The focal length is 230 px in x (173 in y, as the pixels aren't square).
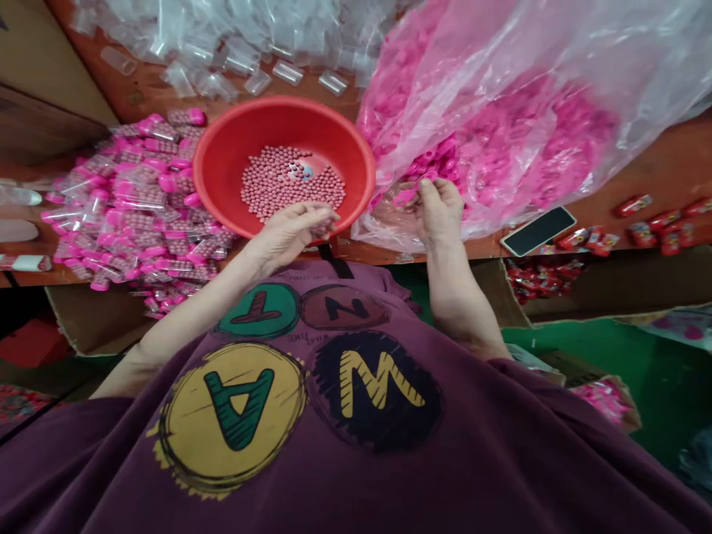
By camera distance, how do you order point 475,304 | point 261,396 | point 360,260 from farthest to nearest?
1. point 360,260
2. point 475,304
3. point 261,396

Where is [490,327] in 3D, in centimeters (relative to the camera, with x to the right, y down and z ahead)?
(18.2, 11.0, 34.5)

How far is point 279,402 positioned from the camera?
0.141 metres

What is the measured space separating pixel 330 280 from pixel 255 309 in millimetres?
109

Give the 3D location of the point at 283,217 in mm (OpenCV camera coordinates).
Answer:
(-96, -87, 299)

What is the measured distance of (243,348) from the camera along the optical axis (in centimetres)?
16.7

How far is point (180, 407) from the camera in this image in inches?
4.86

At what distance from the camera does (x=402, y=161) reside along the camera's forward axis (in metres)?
0.440

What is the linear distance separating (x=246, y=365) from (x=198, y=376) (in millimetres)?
29

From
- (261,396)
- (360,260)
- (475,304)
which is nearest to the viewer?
(261,396)

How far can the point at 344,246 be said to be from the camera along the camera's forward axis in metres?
0.572

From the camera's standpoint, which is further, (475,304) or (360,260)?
(360,260)

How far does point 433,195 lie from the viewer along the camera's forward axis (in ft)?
1.121

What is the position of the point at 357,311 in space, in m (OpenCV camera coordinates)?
(0.000, 0.061, 0.247)

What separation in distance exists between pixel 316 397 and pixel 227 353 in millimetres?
74

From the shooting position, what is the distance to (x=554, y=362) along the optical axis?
180.0 cm

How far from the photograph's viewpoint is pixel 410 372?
183mm

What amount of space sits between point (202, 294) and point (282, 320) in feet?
0.440

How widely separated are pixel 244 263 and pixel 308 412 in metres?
0.212

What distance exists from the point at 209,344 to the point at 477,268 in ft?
2.611

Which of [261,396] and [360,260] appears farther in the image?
[360,260]

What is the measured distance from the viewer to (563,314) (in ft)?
3.822
